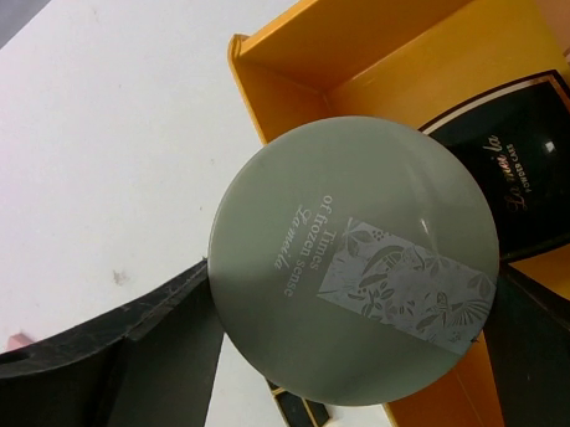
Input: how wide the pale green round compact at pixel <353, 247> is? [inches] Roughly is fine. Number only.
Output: 3
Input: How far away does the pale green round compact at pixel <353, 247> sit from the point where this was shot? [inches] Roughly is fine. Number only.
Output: 5
